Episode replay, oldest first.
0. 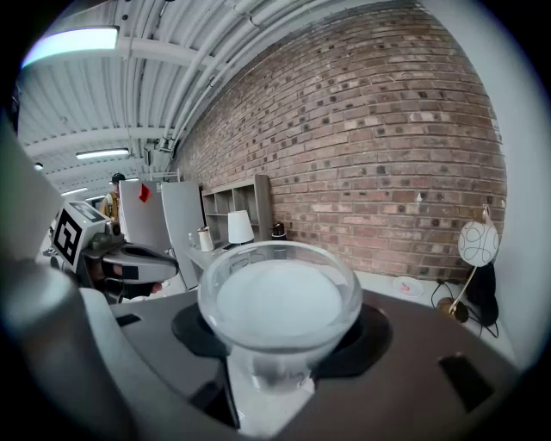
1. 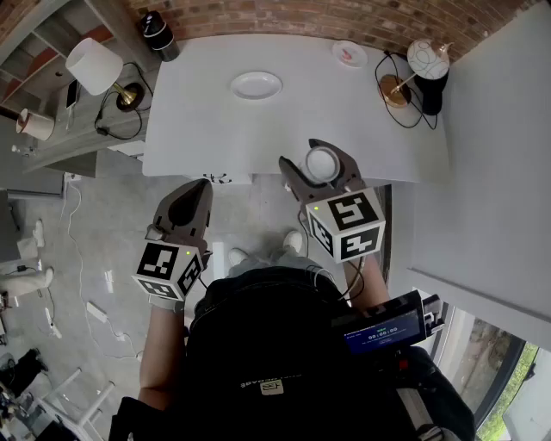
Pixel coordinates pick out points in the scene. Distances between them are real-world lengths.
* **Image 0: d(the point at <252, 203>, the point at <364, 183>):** 79 cm
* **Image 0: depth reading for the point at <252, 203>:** 103 cm
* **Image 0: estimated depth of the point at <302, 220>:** 80 cm
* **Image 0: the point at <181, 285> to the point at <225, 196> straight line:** 176 cm
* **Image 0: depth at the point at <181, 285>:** 172 cm
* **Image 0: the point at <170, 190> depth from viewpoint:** 133 cm
